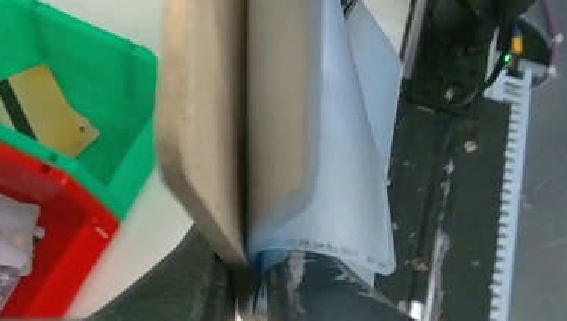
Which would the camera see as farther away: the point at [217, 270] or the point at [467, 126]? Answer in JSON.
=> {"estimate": "point at [467, 126]"}
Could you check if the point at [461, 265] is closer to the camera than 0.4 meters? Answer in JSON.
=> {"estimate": false}
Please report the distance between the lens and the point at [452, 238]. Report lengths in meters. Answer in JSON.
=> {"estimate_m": 0.570}
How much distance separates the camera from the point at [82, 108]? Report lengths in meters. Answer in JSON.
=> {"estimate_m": 0.569}
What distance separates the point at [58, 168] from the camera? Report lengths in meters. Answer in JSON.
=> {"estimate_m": 0.459}
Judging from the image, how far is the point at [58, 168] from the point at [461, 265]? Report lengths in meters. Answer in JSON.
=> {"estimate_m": 0.334}
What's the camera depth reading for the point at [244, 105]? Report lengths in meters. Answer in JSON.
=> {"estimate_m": 0.103}
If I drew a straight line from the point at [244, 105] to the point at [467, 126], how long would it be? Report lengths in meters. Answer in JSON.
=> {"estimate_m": 0.549}
